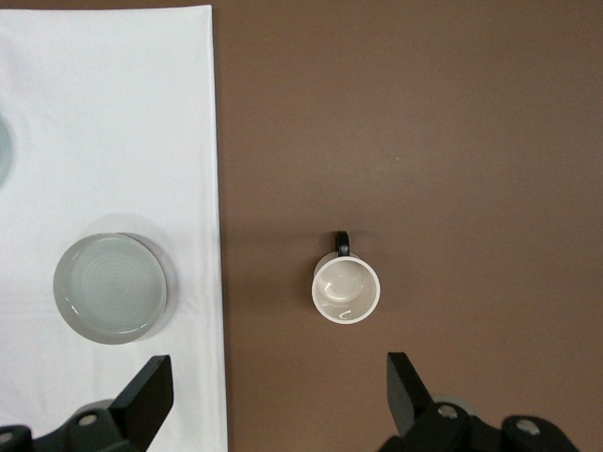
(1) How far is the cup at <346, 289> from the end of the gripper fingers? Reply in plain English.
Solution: The separation between the fingertips and the cup at <346, 289> measures 41.5 cm.
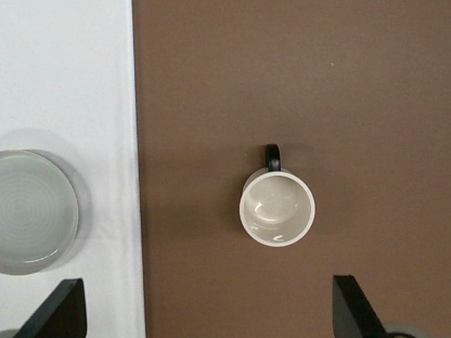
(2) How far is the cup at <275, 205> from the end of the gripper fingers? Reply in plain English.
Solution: The separation between the fingertips and the cup at <275, 205> measures 43.3 cm.
